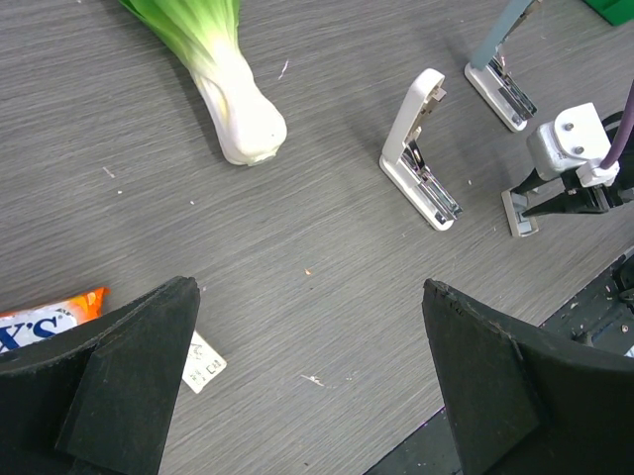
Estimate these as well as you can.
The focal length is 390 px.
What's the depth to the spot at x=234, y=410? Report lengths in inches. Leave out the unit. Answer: 12.5
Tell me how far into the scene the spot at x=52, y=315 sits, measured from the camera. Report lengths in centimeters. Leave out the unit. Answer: 25.6
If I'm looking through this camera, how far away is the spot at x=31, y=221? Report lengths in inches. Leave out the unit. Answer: 11.1
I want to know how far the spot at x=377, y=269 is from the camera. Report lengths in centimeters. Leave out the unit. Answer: 38.5
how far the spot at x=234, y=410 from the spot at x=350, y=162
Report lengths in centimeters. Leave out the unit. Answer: 25.0
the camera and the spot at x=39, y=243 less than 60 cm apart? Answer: yep
